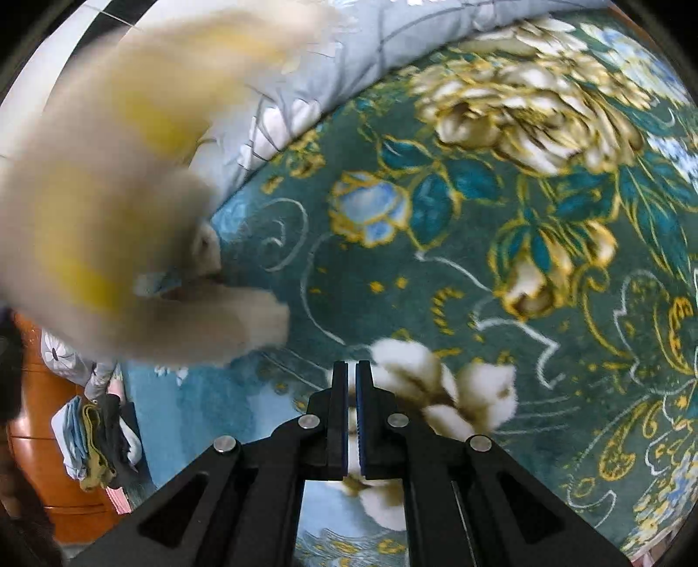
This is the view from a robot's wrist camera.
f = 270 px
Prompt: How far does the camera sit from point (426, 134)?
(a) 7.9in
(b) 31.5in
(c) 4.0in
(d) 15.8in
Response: a

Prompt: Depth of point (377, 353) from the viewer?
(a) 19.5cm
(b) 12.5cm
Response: a

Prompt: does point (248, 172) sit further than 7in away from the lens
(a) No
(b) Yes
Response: b

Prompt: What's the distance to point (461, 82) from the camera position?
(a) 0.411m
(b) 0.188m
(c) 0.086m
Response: b

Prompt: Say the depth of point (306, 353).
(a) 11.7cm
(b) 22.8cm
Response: b

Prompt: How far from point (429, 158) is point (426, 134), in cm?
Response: 2.9cm

